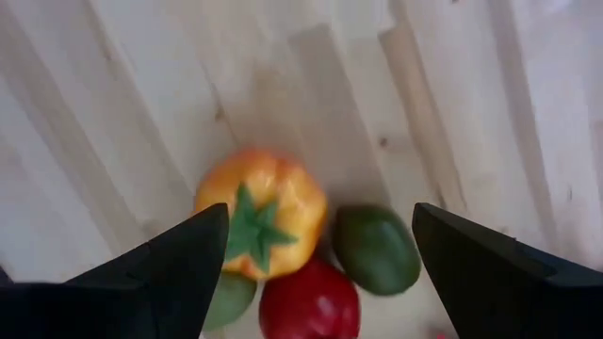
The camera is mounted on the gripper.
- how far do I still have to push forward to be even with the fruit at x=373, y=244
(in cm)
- 7.5 centimeters
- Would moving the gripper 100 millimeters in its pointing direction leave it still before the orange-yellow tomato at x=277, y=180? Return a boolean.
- False
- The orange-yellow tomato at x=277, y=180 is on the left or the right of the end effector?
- Left
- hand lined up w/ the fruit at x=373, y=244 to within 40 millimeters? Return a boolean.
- False
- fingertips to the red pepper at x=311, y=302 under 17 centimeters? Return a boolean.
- True
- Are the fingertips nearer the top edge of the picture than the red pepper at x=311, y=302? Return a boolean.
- True
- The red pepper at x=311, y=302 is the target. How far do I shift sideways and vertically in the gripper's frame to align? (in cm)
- 0.4 centimeters left; 8.7 centimeters down
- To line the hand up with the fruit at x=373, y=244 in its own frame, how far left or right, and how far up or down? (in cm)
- 3.7 centimeters right; 6.2 centimeters down
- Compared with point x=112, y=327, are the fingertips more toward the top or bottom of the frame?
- Top
